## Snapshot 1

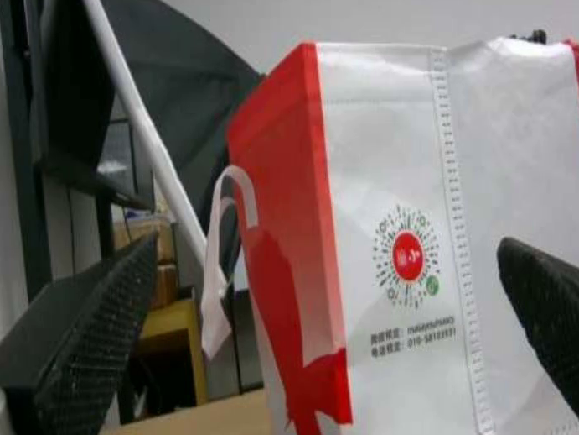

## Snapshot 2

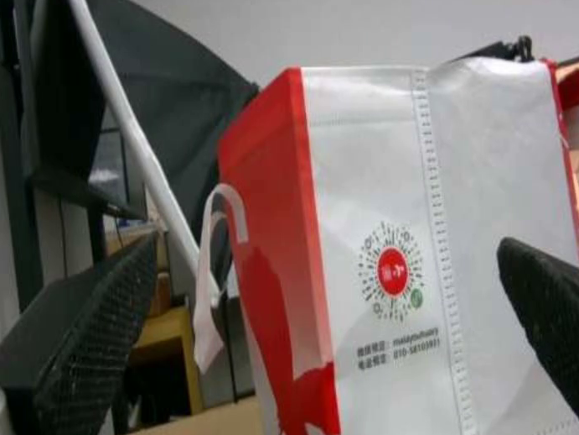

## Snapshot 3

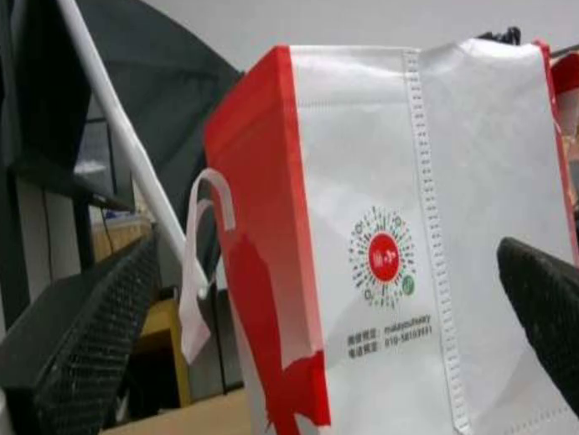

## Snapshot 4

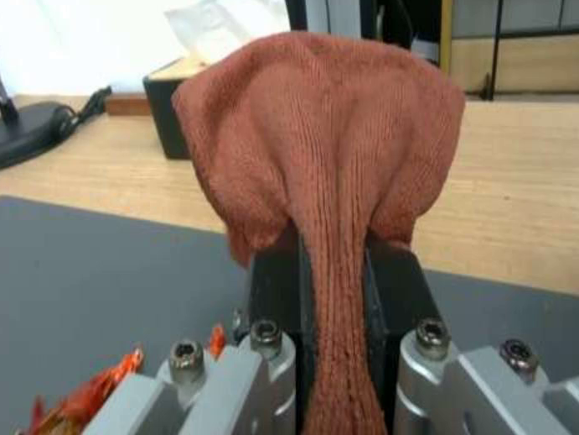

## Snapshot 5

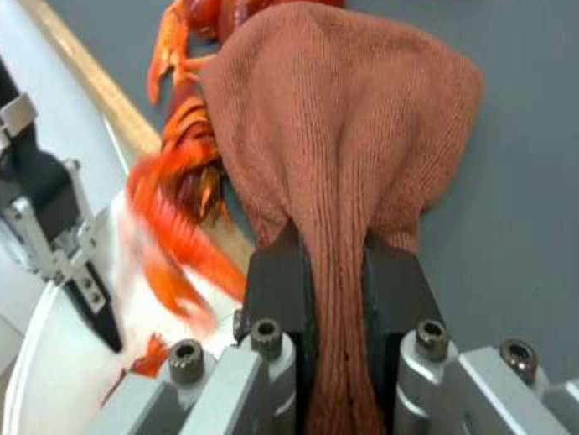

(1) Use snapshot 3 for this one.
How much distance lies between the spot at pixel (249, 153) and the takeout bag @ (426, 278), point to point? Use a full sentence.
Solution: Between the spot at pixel (249, 153) and the takeout bag @ (426, 278), the distance is 12.6 cm.
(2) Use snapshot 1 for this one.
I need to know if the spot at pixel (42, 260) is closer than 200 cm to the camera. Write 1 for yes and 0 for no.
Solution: 1
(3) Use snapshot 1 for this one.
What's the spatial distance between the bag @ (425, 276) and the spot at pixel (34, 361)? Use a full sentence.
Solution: The bag @ (425, 276) and the spot at pixel (34, 361) are 21.0 cm apart.
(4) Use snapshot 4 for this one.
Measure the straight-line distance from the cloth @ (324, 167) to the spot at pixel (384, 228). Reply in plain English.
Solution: Straight-line distance, the cloth @ (324, 167) to the spot at pixel (384, 228): 2.4 cm.
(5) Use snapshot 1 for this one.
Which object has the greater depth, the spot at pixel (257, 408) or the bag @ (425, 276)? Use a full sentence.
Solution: Out of the spot at pixel (257, 408) and the bag @ (425, 276), the one further from the camera is the spot at pixel (257, 408).
